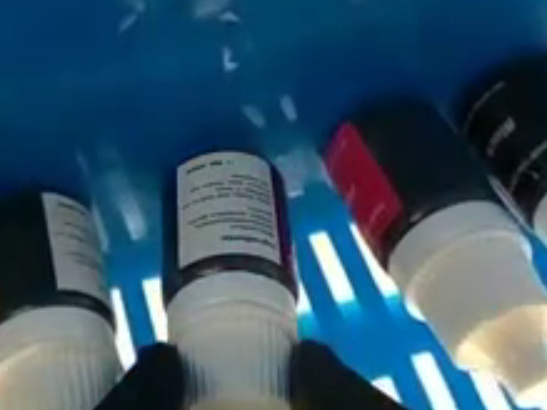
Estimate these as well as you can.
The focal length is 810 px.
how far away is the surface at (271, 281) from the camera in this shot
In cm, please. About 10.4 centimetres.
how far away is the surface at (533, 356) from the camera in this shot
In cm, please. About 10.3 centimetres.
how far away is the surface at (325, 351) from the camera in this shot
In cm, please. About 10.3 centimetres.
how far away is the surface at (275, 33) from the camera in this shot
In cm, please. About 11.4 centimetres.
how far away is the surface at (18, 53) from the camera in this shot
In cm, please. About 10.3 centimetres.
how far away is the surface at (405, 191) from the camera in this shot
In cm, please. About 11.5 centimetres.
